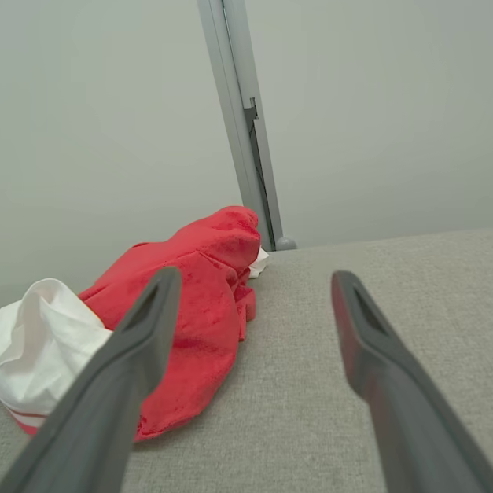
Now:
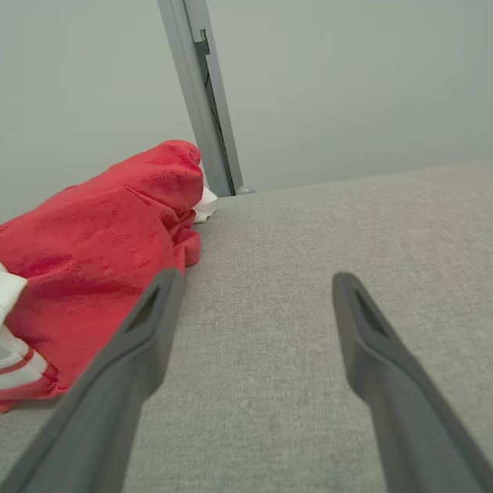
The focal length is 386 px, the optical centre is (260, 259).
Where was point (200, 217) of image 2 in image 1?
[253, 273]
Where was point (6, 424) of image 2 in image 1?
hidden
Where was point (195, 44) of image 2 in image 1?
[244, 110]
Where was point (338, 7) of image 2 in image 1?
[378, 78]
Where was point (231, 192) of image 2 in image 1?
[271, 241]
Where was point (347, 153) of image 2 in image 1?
[384, 208]
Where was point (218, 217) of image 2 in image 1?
[269, 273]
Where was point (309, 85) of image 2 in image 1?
[349, 146]
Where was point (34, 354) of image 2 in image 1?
hidden
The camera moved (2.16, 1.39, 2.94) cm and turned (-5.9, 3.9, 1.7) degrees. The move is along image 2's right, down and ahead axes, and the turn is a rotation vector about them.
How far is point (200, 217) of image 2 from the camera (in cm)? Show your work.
Match in image 1: (253, 273)
Lens distortion: small
With the camera's turn undone = (253, 273) rotated by (5.9, -3.9, -1.7) degrees = (226, 234)
Shift in x = 226 − 200 = 26 px
Pixels from centre = 226 − 260 = -34 px
Depth = (focal length × move right − pixels from centre × move ahead) / shift = (386 × 2.16 − (-34) × 2.94) / 26 = (833.76 − (-99.96)) / 26 = 933.72 / 26 = 35.9 cm
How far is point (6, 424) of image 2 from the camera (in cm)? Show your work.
Match in image 1: hidden, so can't triangulate
Depth ≈ 19.8 cm
